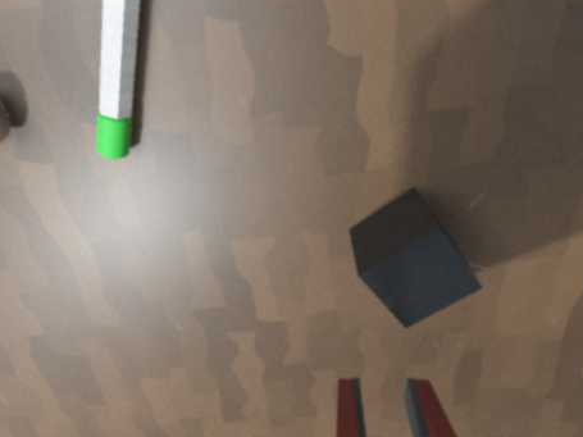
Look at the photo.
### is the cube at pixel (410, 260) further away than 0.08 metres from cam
Yep

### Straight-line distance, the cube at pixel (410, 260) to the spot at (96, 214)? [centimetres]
About 10.6 centimetres apart.

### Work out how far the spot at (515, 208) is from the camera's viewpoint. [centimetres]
Maybe 12.5 centimetres.

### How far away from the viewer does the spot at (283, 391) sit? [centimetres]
Maybe 17.4 centimetres.

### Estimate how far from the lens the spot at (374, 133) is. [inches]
It's roughly 4.5 inches from the lens.

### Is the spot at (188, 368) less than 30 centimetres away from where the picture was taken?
Yep

